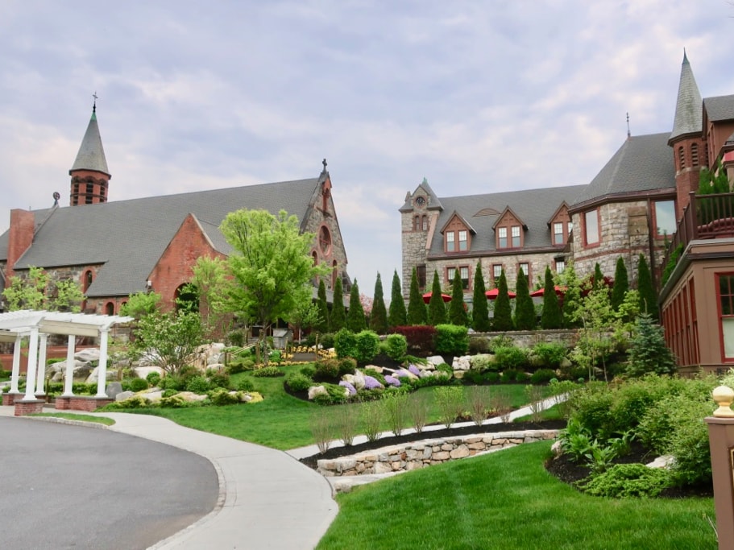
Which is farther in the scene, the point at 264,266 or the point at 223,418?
the point at 264,266

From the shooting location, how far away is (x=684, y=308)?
1637cm

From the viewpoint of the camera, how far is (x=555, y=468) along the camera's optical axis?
29.1 ft

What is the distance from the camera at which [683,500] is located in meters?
6.35

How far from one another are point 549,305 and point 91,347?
2837cm

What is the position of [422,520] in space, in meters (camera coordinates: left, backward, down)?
(-0.61, -6.98, 2.70)

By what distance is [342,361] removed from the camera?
24125 mm

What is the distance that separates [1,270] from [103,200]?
42.1 feet

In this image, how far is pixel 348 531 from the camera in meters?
6.87

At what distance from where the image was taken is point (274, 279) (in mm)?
27877

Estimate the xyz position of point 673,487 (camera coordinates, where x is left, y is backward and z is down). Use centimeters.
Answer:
(-331, -685, 229)

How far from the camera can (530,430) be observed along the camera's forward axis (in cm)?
1369

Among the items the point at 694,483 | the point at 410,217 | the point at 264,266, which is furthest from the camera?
the point at 410,217

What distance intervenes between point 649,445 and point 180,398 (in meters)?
16.2

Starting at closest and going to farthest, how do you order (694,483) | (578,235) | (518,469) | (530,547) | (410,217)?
1. (530,547)
2. (694,483)
3. (518,469)
4. (578,235)
5. (410,217)

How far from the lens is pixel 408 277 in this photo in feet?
157

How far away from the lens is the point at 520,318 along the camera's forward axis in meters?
32.5

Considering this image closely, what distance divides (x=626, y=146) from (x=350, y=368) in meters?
23.6

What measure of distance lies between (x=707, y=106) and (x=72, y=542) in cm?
3002

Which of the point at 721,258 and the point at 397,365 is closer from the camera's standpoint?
the point at 721,258

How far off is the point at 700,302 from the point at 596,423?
220 inches

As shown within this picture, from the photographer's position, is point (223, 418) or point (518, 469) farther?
point (223, 418)

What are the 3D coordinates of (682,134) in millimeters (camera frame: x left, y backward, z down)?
(-15593, -31335, -6961)
